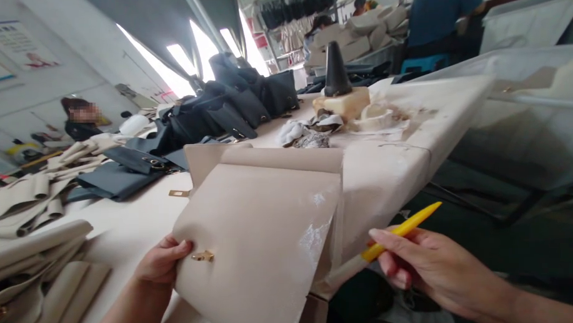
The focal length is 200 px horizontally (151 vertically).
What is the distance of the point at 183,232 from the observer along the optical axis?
0.240 meters

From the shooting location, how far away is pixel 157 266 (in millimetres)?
227

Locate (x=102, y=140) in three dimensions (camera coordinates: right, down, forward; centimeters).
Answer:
(-144.6, -20.4, 159.9)

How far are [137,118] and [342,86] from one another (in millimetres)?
1641

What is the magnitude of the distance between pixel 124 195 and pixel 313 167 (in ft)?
2.174

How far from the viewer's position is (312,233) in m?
0.191

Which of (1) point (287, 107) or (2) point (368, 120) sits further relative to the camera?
(1) point (287, 107)

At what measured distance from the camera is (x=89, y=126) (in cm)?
214.2

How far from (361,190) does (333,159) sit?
113 mm

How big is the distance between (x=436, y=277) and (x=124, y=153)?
91.0cm

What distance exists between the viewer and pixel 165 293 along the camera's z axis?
22.7cm

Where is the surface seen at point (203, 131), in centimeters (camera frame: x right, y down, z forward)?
(-38.4, -17.9, 96.2)

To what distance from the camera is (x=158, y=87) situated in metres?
4.490

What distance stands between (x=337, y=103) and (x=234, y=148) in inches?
12.99

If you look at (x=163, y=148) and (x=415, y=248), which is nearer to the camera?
(x=415, y=248)

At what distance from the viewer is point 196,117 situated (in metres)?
0.883

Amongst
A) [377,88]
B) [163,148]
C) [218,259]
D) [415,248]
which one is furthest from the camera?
[163,148]

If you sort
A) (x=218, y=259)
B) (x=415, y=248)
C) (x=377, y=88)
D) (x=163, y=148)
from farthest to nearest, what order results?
(x=163, y=148) → (x=377, y=88) → (x=218, y=259) → (x=415, y=248)

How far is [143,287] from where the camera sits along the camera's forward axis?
0.217 meters

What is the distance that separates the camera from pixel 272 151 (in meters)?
0.327

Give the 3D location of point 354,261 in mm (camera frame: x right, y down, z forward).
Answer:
(71, 139, 189)

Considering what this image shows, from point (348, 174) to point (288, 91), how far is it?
0.664 meters

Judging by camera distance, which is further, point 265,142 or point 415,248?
point 265,142
